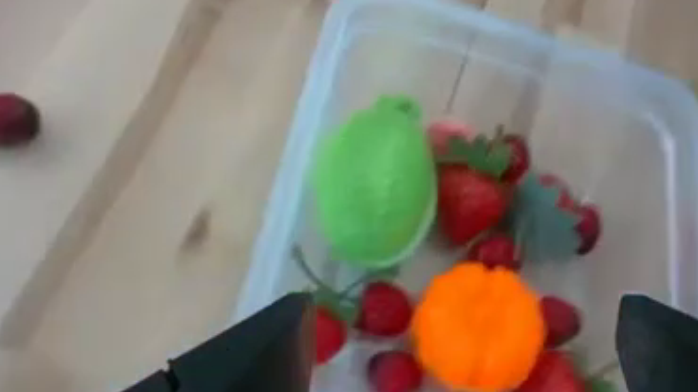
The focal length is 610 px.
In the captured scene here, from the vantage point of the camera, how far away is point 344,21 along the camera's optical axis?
0.236 metres

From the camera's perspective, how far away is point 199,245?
26.2 cm

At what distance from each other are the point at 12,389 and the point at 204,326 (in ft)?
0.225

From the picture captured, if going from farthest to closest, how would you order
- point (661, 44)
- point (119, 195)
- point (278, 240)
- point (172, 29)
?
point (661, 44) → point (172, 29) → point (119, 195) → point (278, 240)

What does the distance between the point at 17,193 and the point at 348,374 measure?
151mm

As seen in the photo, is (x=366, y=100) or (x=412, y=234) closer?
(x=412, y=234)

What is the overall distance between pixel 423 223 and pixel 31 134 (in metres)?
0.164

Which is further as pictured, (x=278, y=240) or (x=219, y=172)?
(x=219, y=172)

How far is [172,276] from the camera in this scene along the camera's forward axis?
25.5cm

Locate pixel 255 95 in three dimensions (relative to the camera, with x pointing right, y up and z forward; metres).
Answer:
(-0.043, 0.047, 0.295)

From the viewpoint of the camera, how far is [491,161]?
0.267 metres

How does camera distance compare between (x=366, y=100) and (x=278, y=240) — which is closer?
(x=278, y=240)

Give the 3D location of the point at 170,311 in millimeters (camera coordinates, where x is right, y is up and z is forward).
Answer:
(-70, -46, 249)

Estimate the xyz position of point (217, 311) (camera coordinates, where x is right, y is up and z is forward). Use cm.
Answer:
(-5.2, -4.7, 25.2)

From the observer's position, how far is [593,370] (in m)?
0.270

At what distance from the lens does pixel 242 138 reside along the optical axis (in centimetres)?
28.5

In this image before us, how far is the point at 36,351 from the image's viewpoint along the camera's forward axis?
0.236 metres

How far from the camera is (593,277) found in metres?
0.288

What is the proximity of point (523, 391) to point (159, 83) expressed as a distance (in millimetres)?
208

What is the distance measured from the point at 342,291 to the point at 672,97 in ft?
0.538

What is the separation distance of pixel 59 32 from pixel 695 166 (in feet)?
0.931

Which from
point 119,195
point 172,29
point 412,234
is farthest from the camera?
point 172,29

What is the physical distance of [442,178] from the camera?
265 millimetres
